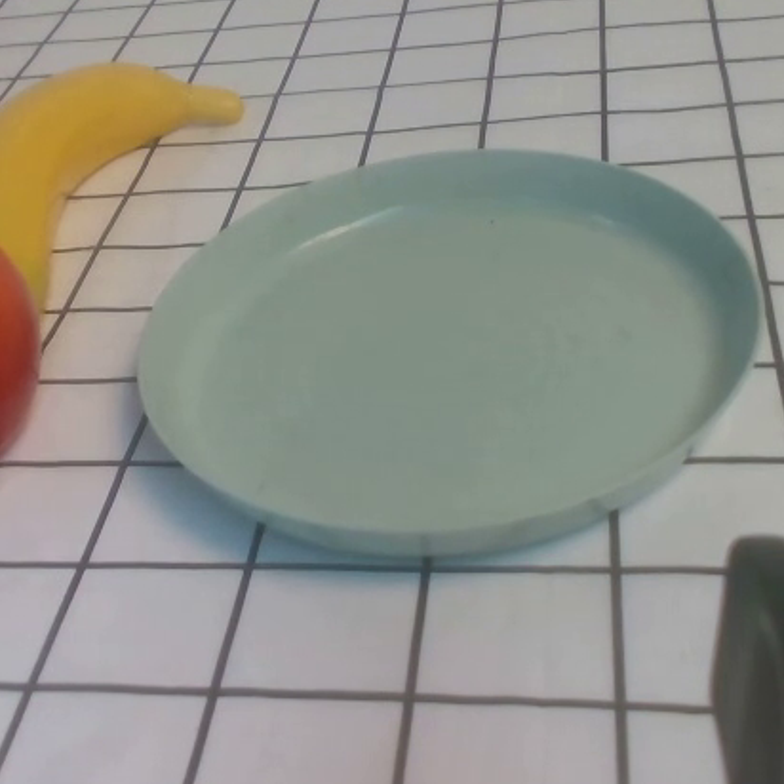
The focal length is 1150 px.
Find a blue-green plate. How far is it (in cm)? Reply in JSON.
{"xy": [455, 352], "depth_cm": 36.7}
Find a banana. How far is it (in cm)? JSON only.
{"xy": [86, 115], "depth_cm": 46.6}
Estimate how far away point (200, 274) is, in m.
0.396
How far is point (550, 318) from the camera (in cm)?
37.4
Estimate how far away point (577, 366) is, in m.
0.354
